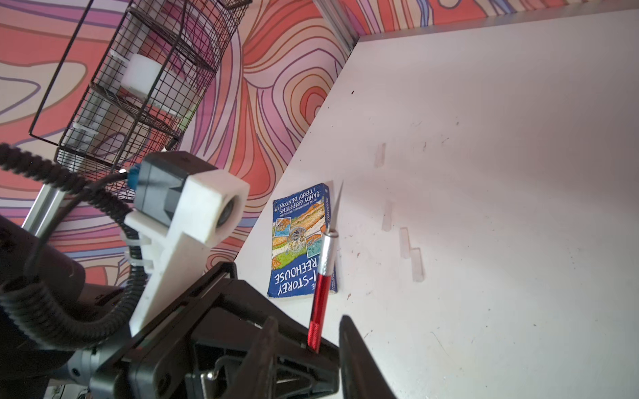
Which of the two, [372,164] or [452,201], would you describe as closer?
[452,201]

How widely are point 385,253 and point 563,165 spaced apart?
229 mm

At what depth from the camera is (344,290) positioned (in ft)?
1.254

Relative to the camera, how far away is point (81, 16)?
34.3 cm

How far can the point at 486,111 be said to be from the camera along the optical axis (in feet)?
1.134

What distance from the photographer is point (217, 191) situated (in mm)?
104

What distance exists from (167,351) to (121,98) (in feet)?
1.474

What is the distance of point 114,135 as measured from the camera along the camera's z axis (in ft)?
1.321

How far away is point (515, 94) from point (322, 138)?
34.9 cm

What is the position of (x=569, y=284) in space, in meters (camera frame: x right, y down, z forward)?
(0.249, 0.079, 0.238)

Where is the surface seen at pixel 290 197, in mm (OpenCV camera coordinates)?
(-66, -4, 498)

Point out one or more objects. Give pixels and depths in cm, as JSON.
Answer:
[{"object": "blue book", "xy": [301, 243], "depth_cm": 44.0}]

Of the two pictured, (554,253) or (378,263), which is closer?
(554,253)

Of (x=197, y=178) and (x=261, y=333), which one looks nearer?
(x=261, y=333)

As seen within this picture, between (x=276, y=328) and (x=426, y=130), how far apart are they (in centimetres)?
39.7

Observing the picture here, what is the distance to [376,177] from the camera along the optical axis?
421 millimetres

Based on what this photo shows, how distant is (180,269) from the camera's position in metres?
0.123

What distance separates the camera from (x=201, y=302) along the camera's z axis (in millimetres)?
132
